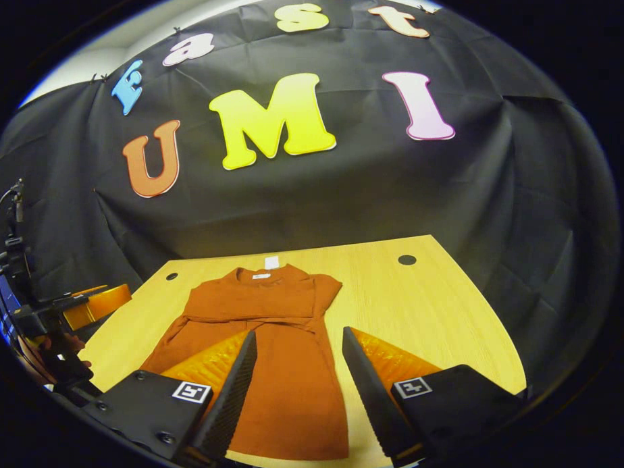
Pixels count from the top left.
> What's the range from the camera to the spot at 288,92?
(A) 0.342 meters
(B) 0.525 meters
B
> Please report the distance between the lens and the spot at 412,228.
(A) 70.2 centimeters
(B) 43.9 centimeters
A
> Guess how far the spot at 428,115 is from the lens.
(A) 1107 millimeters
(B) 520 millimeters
B
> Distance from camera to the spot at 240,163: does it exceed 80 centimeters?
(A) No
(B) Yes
A
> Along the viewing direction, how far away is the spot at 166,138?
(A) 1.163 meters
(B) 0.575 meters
B
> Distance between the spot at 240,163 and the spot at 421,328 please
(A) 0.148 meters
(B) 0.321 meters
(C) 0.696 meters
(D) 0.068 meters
C
